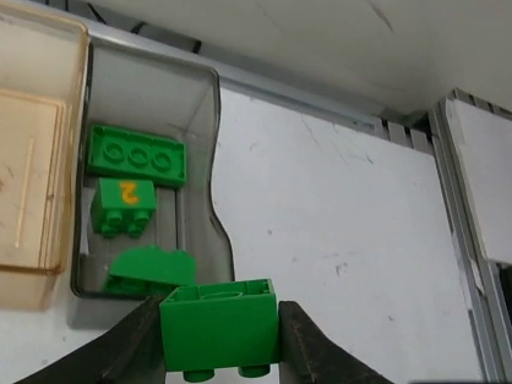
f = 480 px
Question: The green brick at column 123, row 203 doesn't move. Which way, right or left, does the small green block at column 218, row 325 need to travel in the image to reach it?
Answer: left

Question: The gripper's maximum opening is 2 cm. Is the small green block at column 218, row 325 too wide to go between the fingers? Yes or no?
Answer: yes

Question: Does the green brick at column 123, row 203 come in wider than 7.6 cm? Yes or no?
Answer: no

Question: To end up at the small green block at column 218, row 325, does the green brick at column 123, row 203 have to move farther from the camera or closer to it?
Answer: closer

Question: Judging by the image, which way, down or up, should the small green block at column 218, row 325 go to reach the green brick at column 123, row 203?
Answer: up

